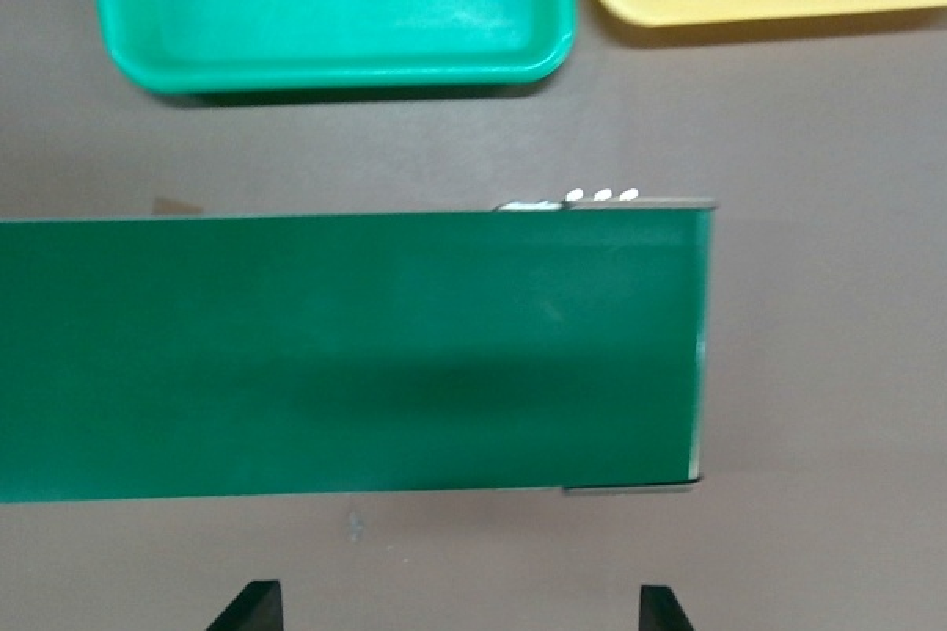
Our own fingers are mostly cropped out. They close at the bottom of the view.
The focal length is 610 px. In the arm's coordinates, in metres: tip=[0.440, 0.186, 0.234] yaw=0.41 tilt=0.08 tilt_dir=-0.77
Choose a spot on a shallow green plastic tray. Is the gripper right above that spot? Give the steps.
Shallow green plastic tray: at (173, 46)
Where the gripper would land: (474, 432)
Error right in the picture ≈ -0.170 m
Error up in the picture ≈ 0.214 m
Picture right, in the arm's axes = (cos(yaw), sin(yaw)) = (cos(0.41), sin(0.41)) = (0.917, 0.399)
Picture up, in the arm's axes = (-sin(yaw), cos(yaw)) = (-0.399, 0.917)
Move = error right × picture right + error up × picture up = -0.170 × (0.917, 0.399) + 0.214 × (-0.399, 0.917) = (-0.241, 0.128) m
New position = tip + move = (0.440, 0.186) + (-0.241, 0.128) = (0.199, 0.314) m
Distance to move = √((-0.241)² + 0.128²) = 0.273 m
Lined up (within 0.02 m)? 0.273 ≥ 0.02, so no
